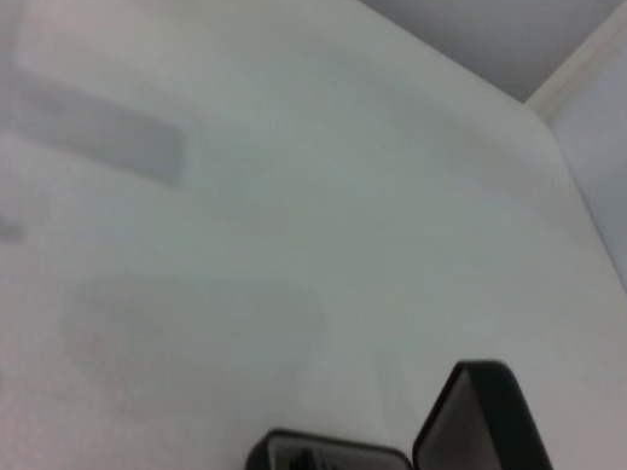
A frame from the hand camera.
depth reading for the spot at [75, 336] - 27 cm.
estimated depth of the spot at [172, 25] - 45 cm.
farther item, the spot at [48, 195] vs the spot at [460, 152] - The spot at [460, 152].
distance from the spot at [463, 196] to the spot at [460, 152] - 6 cm.
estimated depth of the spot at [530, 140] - 70 cm.
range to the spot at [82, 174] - 32 cm.
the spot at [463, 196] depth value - 54 cm.
